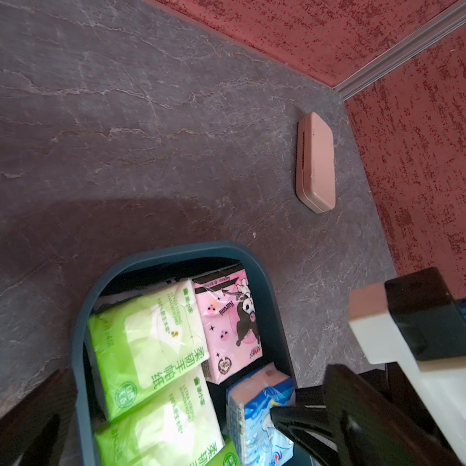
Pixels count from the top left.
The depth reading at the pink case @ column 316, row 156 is 42.3 centimeters.
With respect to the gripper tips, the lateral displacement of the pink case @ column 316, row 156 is 18.7 centimeters to the right.
